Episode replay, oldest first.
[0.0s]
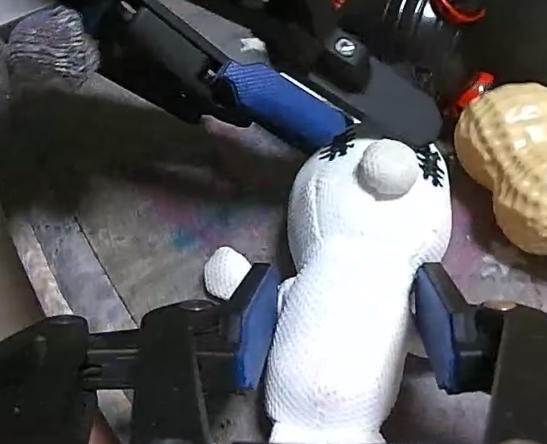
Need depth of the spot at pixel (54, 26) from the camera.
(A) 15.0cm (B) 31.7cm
(A) 15.0cm

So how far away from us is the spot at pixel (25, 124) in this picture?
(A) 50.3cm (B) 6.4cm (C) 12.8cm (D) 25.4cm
(D) 25.4cm

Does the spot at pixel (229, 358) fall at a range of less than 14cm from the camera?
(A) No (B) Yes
(B) Yes

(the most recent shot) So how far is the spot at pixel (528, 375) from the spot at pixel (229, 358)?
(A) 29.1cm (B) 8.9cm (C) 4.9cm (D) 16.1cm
(C) 4.9cm

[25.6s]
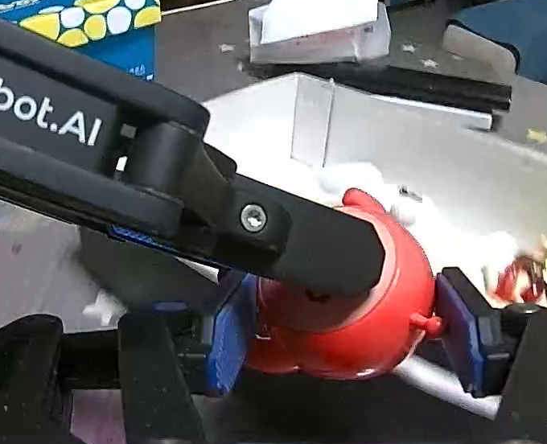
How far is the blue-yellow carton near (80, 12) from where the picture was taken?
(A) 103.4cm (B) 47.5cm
(B) 47.5cm

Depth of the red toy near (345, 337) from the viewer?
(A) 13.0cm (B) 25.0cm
(A) 13.0cm

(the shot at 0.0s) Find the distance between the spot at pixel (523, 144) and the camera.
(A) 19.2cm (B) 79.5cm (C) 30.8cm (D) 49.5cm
(A) 19.2cm

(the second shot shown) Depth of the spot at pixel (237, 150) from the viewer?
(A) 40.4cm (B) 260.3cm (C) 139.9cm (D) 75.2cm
(A) 40.4cm

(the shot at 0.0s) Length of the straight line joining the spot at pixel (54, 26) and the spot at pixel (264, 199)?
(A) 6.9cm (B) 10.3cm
(B) 10.3cm

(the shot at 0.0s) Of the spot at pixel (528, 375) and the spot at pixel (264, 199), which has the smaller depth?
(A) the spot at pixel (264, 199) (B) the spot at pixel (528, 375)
(B) the spot at pixel (528, 375)

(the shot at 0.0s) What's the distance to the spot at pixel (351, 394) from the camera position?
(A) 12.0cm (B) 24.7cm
(A) 12.0cm

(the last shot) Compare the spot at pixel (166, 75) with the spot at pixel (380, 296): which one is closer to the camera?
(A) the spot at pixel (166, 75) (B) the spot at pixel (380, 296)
(B) the spot at pixel (380, 296)

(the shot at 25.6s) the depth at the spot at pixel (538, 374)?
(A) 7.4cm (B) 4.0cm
(A) 7.4cm

